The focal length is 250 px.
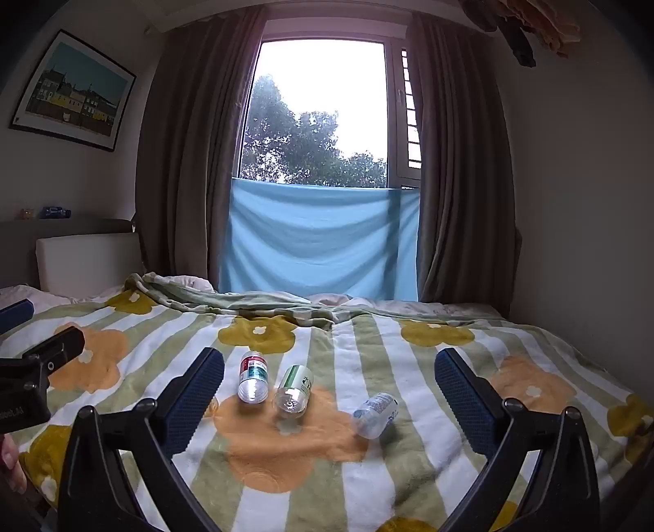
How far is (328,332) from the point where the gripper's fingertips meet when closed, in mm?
669

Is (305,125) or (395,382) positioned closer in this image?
(395,382)

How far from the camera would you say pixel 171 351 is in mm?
561

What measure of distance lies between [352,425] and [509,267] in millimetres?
1189

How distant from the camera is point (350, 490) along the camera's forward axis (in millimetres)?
248

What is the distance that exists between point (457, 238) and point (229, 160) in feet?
3.92

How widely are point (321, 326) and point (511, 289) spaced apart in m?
1.04

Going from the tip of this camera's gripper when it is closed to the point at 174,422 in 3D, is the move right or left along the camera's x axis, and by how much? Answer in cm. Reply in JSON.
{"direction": "left", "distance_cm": 5.2}

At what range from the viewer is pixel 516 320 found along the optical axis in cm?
102.9

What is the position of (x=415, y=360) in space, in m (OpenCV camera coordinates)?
(0.227, 0.207, 0.598)

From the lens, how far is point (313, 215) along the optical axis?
128.8 cm

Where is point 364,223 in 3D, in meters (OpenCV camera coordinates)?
(0.201, -0.296, 1.301)

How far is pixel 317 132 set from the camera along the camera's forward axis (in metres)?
1.25

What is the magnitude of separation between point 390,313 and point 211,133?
119.1 cm

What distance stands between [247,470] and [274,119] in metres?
1.54

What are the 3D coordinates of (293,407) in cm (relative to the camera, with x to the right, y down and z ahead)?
(-6.2, 23.7, 42.3)

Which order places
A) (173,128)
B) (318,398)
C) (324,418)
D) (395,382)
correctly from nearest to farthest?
(324,418), (318,398), (395,382), (173,128)

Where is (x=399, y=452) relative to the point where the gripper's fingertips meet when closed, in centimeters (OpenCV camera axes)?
(11.6, 24.0, 19.4)

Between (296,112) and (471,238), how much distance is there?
1.18 m

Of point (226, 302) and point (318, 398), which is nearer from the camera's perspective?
point (318, 398)

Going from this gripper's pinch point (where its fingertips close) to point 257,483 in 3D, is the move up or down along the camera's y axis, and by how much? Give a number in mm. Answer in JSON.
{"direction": "down", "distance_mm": 247}

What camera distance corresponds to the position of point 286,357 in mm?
641

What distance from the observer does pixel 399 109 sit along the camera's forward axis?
1185 mm

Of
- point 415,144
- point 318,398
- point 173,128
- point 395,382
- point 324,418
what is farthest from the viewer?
point 415,144

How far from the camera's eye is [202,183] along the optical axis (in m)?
1.03

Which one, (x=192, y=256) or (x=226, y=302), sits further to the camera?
(x=192, y=256)

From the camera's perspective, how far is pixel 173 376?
1.568 ft
